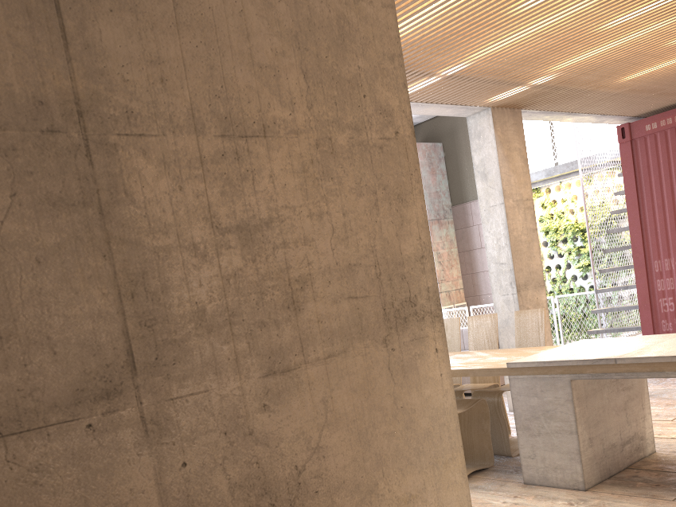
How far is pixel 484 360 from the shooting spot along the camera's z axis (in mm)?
5591

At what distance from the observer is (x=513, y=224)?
760cm

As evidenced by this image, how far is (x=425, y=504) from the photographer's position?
10.7 feet

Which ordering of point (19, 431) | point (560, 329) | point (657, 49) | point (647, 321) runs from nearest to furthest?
point (19, 431) < point (657, 49) < point (647, 321) < point (560, 329)

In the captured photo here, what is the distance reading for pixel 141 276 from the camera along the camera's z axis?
8.36ft

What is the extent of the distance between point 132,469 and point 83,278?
0.68m

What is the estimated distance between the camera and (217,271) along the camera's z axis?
108 inches

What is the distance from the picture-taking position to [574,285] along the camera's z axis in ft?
45.5

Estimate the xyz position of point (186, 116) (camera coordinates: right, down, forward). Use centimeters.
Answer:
(-57, -51, 278)

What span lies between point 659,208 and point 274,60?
7.63 meters

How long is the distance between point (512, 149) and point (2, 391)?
6.47m

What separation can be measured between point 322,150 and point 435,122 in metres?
13.3

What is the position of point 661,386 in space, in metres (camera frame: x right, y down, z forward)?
(3.63, 1.47, 7.64)

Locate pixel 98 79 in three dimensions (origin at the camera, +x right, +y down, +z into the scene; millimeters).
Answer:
(-832, -591, 2583)

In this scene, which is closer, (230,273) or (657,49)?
(230,273)

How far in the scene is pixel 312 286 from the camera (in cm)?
303

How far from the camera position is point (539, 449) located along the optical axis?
189 inches

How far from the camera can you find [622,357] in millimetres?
4297

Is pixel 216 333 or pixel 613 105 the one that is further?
pixel 613 105

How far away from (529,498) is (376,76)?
2959mm

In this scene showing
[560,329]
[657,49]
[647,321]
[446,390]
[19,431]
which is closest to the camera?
[19,431]

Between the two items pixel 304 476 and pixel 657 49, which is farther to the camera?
pixel 657 49

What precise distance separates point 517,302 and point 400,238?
14.6ft
